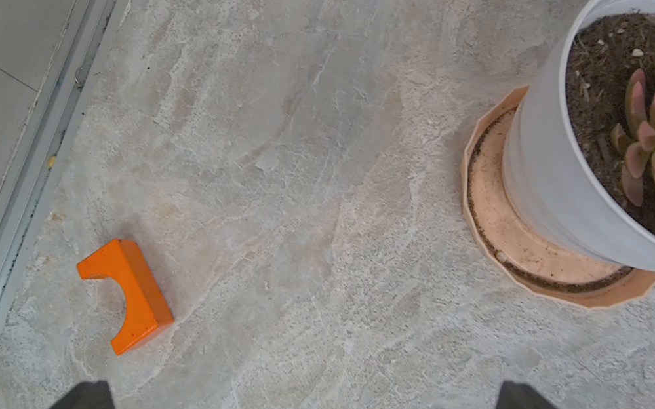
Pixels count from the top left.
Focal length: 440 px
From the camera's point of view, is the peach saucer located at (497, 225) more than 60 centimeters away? No
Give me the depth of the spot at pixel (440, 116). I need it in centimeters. 31.2 centimeters, roughly.
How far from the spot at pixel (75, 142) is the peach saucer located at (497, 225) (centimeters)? It's about 30.3 centimeters.
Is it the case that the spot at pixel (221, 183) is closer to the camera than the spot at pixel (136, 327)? No
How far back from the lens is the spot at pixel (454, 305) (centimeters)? Roughly 29.6 centimeters from the viewpoint.
